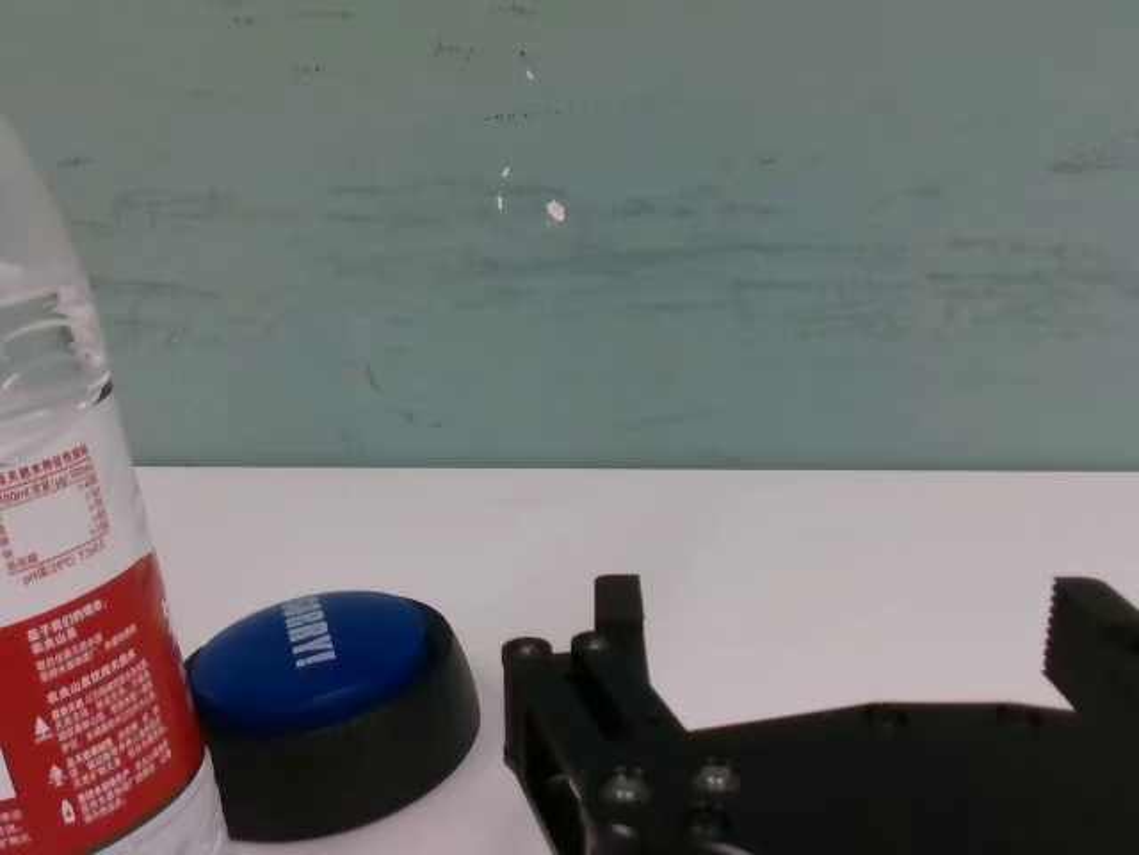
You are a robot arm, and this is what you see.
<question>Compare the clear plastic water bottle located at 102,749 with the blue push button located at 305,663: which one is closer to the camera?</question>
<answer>The clear plastic water bottle</answer>
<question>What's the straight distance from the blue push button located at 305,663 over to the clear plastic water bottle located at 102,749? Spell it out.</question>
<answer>Seven centimetres</answer>
